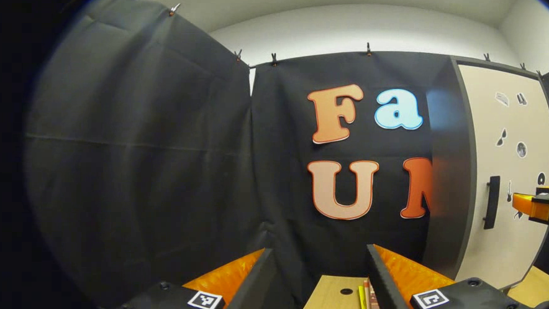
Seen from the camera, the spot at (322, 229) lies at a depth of 36.3 inches.
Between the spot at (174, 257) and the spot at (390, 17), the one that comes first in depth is the spot at (174, 257).
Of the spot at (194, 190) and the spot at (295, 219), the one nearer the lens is the spot at (194, 190).
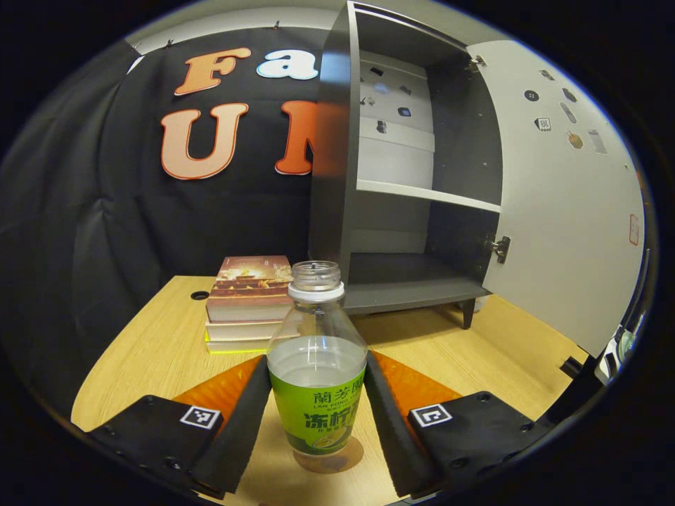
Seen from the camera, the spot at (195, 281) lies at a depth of 25.4 inches.
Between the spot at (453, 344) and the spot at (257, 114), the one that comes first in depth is the spot at (453, 344).
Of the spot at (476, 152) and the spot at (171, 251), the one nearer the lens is the spot at (476, 152).
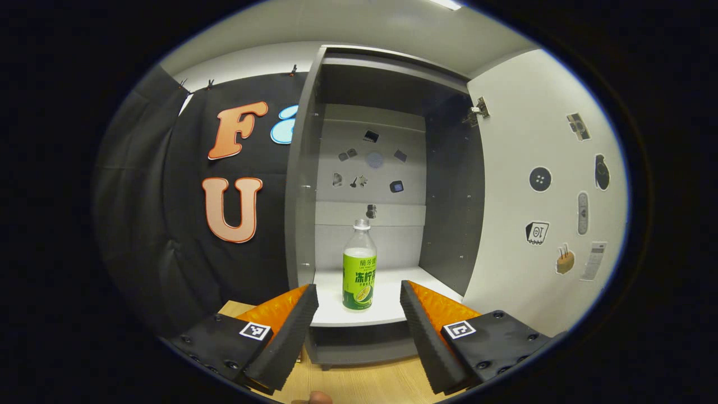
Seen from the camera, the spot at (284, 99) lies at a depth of 27.2 inches.
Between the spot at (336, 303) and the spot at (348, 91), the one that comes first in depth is the spot at (336, 303).
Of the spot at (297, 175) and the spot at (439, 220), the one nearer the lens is the spot at (297, 175).
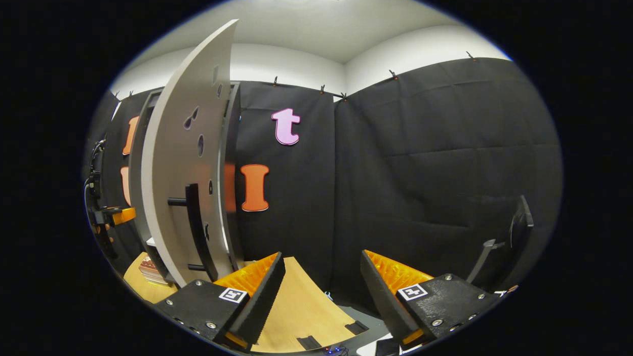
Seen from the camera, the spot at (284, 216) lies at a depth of 43.6 inches.
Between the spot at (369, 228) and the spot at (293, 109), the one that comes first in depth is the spot at (369, 228).
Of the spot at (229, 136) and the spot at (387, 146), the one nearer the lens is the spot at (229, 136).
